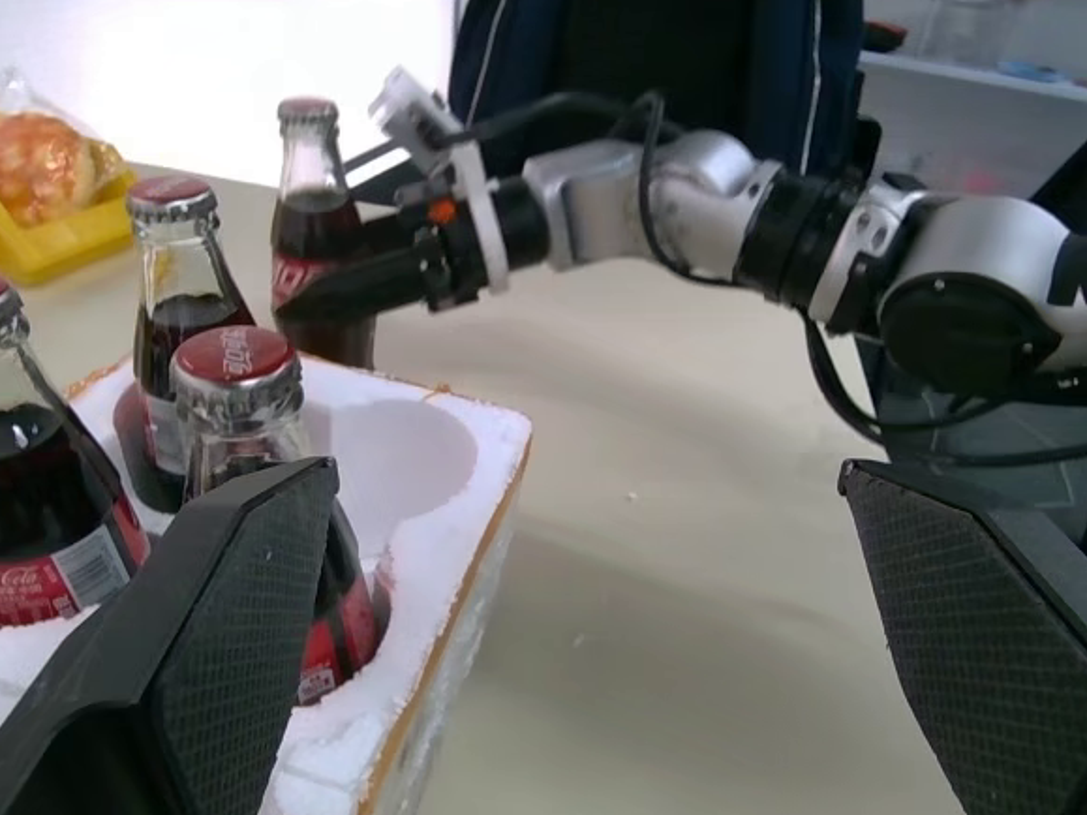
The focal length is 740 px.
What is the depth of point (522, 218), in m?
0.362
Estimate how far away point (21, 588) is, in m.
0.211
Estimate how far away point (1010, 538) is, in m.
0.071
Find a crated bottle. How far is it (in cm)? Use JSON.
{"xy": [318, 224], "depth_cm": 36.8}
